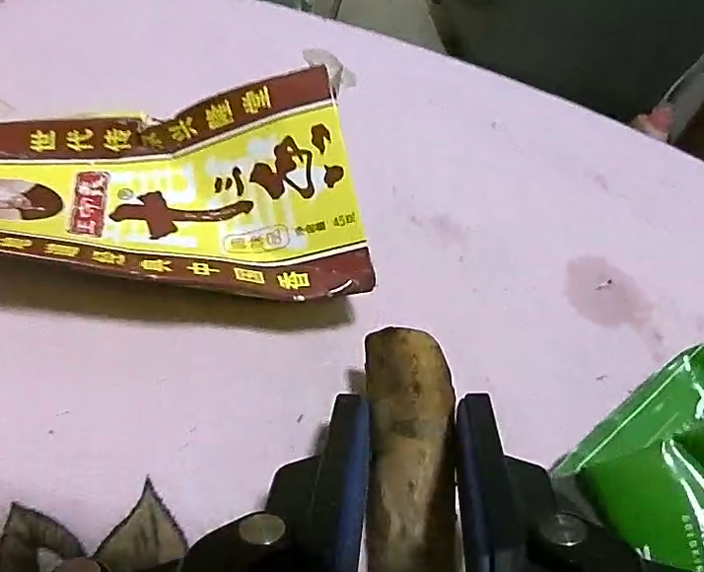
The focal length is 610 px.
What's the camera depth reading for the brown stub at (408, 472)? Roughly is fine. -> Roughly 113 mm from the viewpoint.
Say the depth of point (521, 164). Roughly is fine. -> 225 mm from the camera.
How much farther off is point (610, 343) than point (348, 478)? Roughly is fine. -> About 85 mm further away.
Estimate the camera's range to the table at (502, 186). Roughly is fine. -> Approximately 213 mm.
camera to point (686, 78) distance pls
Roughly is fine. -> Approximately 1077 mm.
